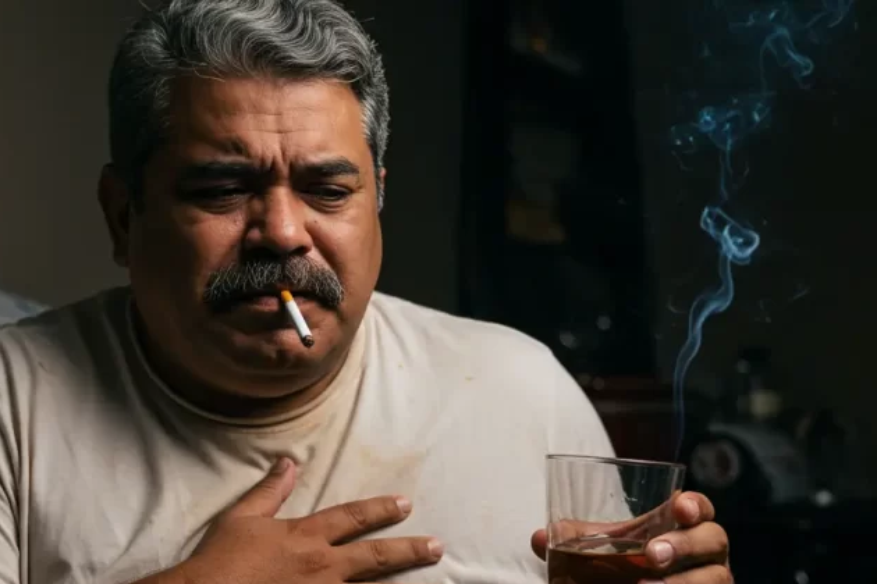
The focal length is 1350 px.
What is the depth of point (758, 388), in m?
2.725
